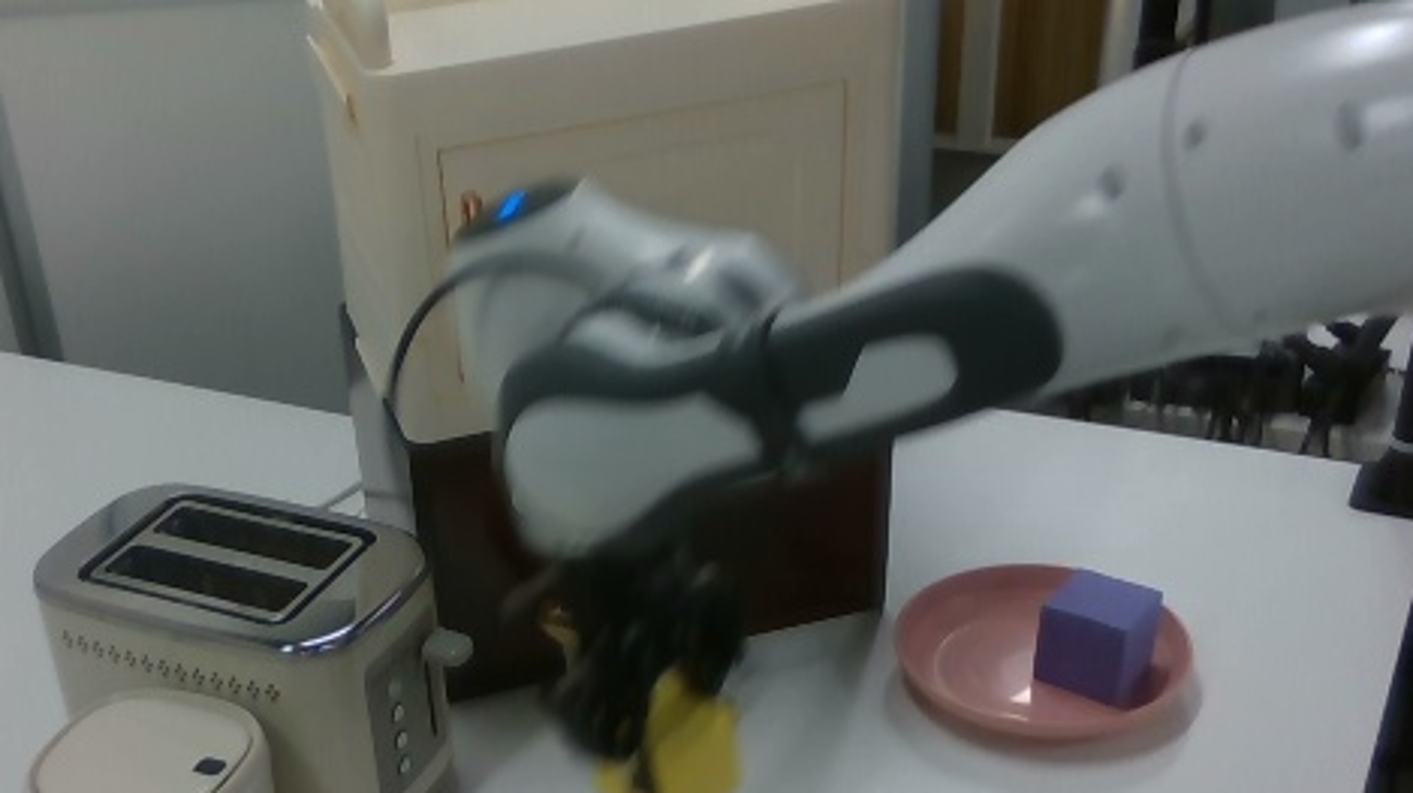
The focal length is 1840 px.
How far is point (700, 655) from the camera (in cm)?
102.2
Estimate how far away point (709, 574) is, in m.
1.035
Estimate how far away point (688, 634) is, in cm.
100.8
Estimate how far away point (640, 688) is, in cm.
99.7
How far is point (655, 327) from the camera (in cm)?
79.7
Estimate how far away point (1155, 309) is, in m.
0.661
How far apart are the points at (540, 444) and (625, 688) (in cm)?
25.3
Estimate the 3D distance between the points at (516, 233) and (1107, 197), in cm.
29.0
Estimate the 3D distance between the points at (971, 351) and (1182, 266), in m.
0.077
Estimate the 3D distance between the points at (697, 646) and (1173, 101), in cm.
44.2
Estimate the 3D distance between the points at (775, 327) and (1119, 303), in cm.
12.8
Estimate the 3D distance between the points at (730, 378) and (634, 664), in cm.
29.2
